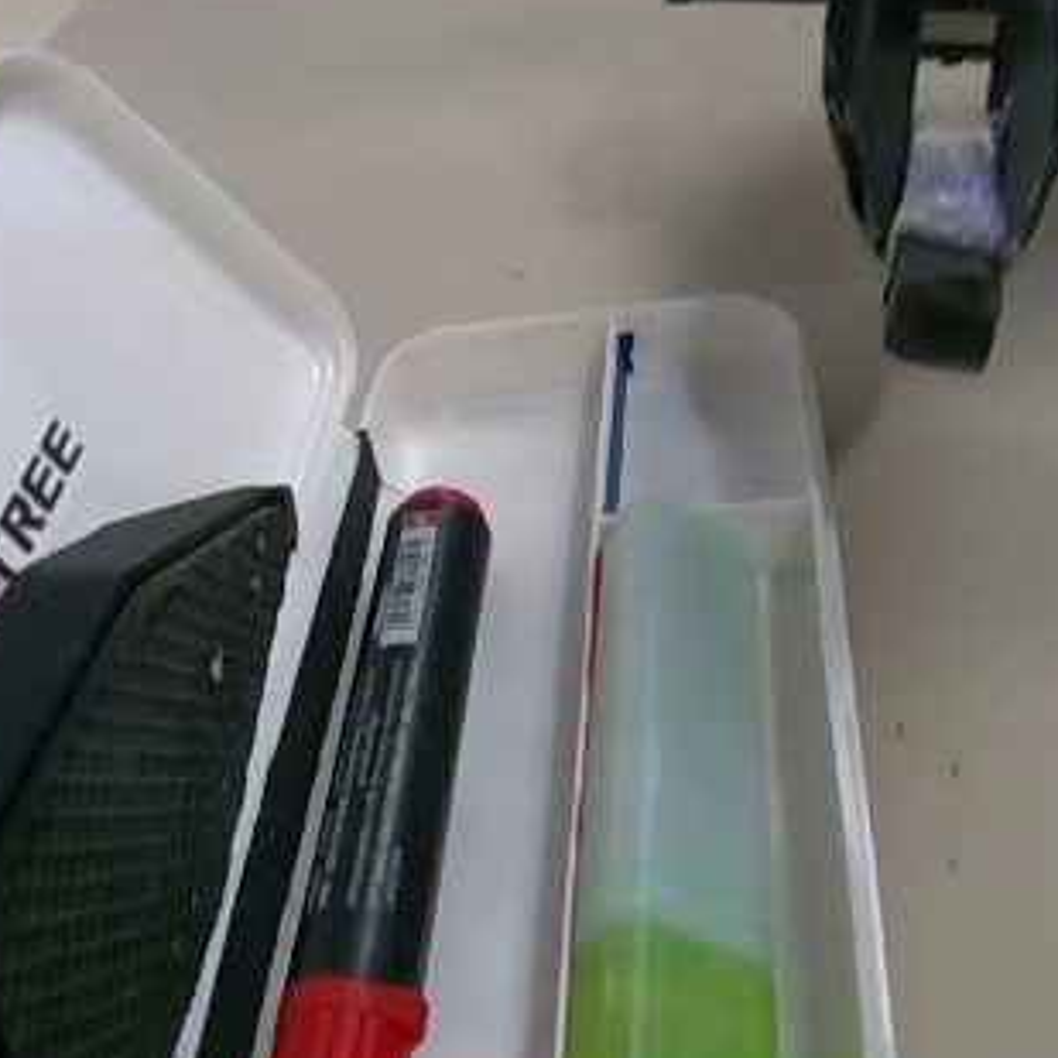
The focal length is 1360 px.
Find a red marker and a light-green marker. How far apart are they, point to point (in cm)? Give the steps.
Red marker: pixel (361, 909), depth ≈ 18.4 cm
Light-green marker: pixel (683, 895), depth ≈ 17.7 cm
Difference across the image ≈ 4.4 cm
Depth difference = 18.4 - 17.7 = 0.7 cm
Straight-line distance = sqrt(difference across the image^2 + depth difference^2) = sqrt(4.4^2 + 0.7^2) = 4.5 cm
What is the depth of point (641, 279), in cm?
30.9
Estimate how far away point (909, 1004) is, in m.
0.181
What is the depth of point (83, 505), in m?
0.204
